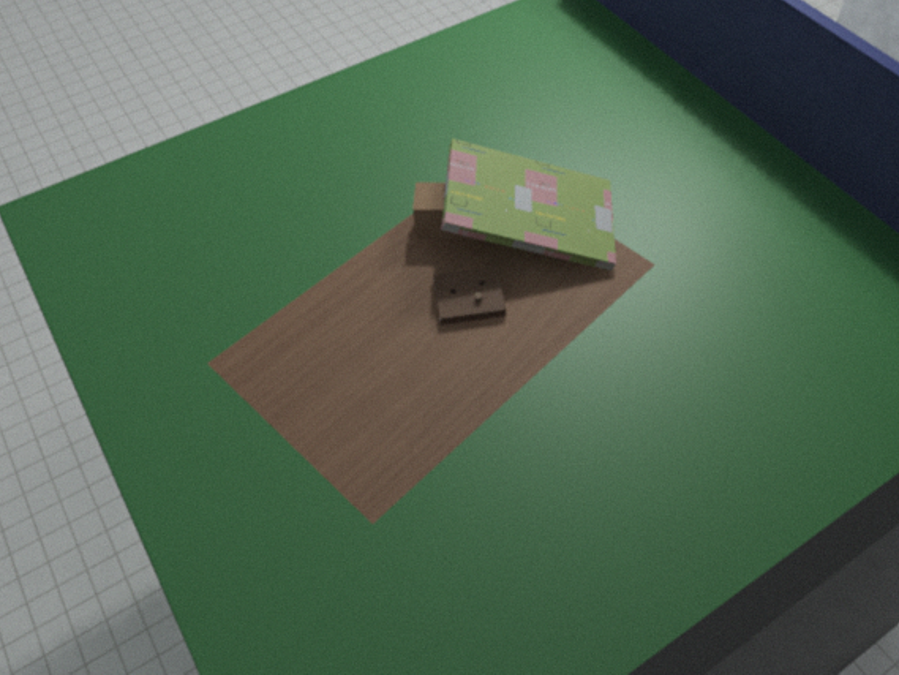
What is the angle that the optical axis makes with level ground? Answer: Approximately 54 degrees
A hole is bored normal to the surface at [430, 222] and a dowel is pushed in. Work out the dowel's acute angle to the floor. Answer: Approximately 0 degrees
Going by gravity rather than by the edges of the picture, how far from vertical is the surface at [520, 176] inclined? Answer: Approximately 71 degrees
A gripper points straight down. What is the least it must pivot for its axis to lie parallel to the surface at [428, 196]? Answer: Approximately 90 degrees
